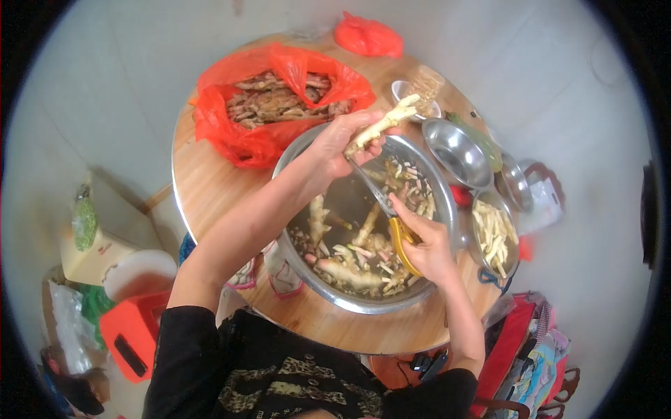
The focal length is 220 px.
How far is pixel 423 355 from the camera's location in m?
0.676

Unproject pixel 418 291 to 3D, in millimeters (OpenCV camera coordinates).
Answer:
(161, 139, 343)

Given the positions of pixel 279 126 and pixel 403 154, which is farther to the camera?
pixel 403 154

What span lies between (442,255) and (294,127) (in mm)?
356

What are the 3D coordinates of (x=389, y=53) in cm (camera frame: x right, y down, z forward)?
(28.5, -75.4, 77.1)

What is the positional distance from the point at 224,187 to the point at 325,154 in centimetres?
26.3

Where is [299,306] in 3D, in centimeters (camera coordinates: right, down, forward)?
(-5.4, 17.5, 37.7)

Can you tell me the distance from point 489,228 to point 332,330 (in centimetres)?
47.2

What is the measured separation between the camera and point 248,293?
0.363m

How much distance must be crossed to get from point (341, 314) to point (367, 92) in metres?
0.482

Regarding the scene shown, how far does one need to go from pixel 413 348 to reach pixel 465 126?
0.730m

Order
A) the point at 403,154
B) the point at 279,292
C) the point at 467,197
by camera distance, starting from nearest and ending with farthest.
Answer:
the point at 279,292 < the point at 403,154 < the point at 467,197

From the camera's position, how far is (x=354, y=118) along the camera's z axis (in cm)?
27.0

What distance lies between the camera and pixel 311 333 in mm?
365

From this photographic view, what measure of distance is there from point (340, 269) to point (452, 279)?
0.183 meters

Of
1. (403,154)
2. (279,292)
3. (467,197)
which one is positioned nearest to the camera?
(279,292)

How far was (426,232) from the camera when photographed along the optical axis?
0.895ft

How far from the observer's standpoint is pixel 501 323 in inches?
42.13

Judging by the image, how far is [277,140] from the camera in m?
0.399

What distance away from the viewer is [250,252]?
0.856ft

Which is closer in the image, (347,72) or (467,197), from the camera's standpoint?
(347,72)

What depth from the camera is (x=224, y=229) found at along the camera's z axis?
234mm
